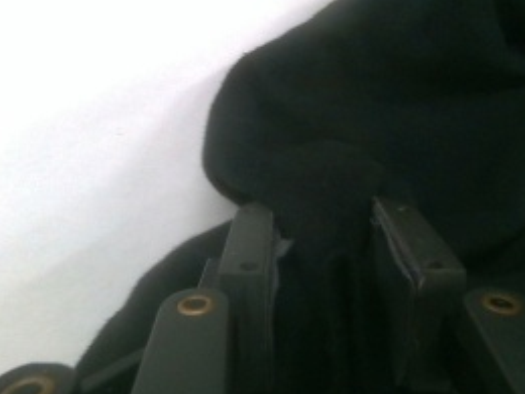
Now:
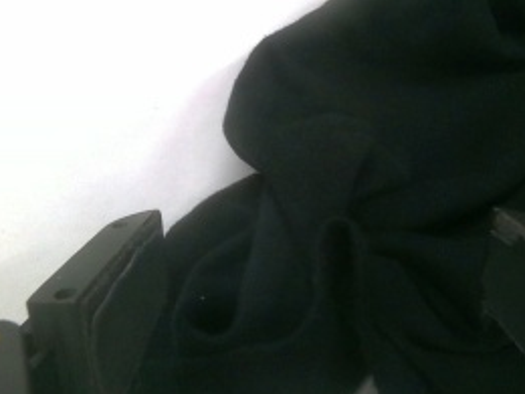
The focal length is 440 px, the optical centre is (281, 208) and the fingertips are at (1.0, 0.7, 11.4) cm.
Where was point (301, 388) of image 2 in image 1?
out of view
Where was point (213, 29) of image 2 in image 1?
[185, 38]
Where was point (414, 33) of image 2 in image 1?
[414, 51]
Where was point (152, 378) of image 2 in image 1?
out of view
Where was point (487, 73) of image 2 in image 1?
[493, 95]
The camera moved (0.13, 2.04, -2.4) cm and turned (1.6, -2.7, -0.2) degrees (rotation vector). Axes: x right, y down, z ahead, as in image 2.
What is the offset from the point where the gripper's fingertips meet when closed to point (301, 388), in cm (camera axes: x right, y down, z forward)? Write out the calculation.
In image 1: out of view, so can't triangulate
Depth by eye: about 13.8 cm
Right of the camera = (x - centre x) * depth / focal length = (301 - 281) * 13.8 / 440 = 0.6 cm
Down from the camera = (y - centre y) * depth / focal length = (388 - 208) * 13.8 / 440 = 5.6 cm
Offset = (right, down, depth) - fingertips = (0.6, 5.6, 13.8) - (1.0, 0.7, 11.4) = (-0.4, 4.9, 2.4) cm
Between the fingers? no
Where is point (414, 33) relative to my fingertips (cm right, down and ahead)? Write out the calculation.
In image 1: (414, 51)
Lens distortion: small
Without the rotation = (414, 51) rotated by (-1.6, 2.7, 0.2) degrees = (436, 63)
Shift in y = 63 - 33 = 30 px
Pixels from centre = 63 - 208 = -145 px
Depth = (focal length * move down - pixels from centre * move ahead) / shift = (440 * 2.04 - (-145) * (-2.4)) / 30 = (897.6 - 348) / 30 = 549.6 / 30 = 18.3 cm
Right of the camera = (x - centre x) * depth / focal length = (414 - 281) * 18.3 / 440 = 5.5 cm
Down from the camera = (y - centre y) * depth / focal length = (33 - 208) * 18.3 / 440 = -7.3 cm
Offset = (right, down, depth) - fingertips = (5.5, -7.3, 18.3) - (1.0, 0.7, 11.4) = (4.5, -8.0, 6.9) cm
Between the fingers? no
